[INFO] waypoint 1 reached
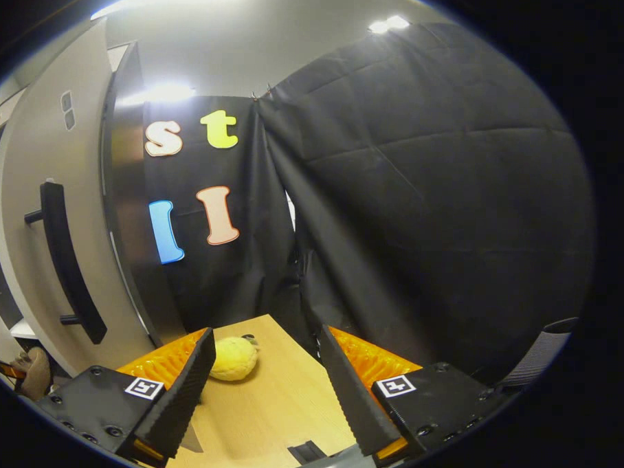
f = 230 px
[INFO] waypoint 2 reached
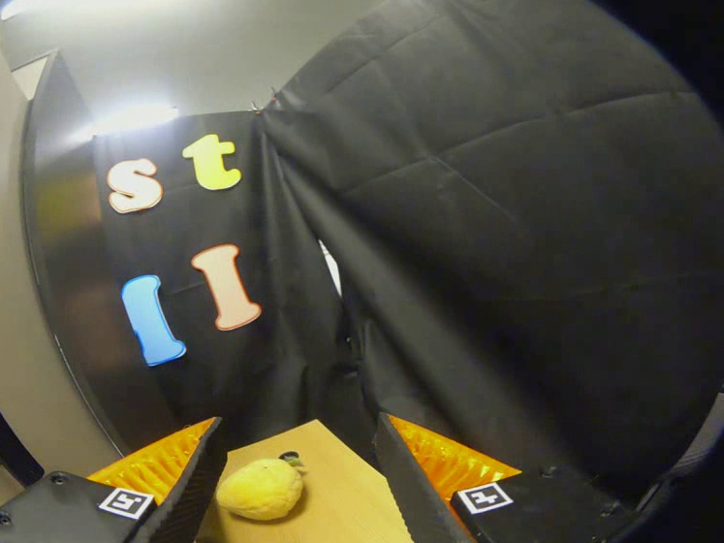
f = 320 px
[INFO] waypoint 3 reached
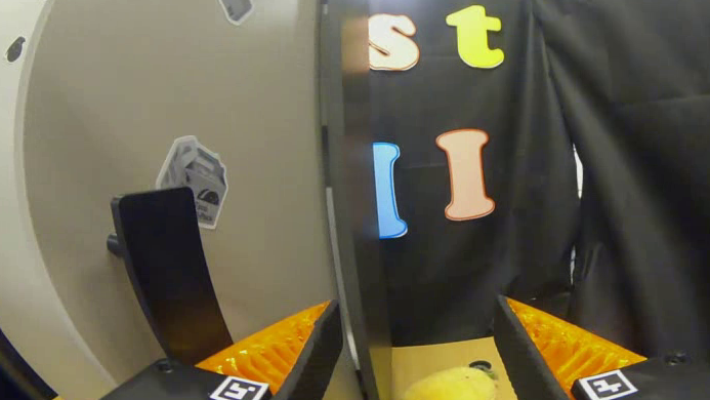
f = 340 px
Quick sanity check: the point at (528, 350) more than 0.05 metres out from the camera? Yes
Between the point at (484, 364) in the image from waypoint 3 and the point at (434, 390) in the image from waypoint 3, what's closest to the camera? The point at (434, 390) in the image from waypoint 3
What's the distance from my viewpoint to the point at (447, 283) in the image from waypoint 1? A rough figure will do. 0.53 metres
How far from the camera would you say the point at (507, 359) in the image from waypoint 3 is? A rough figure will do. 0.12 metres
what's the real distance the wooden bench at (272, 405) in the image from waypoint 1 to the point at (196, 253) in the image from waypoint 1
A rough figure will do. 0.81 metres
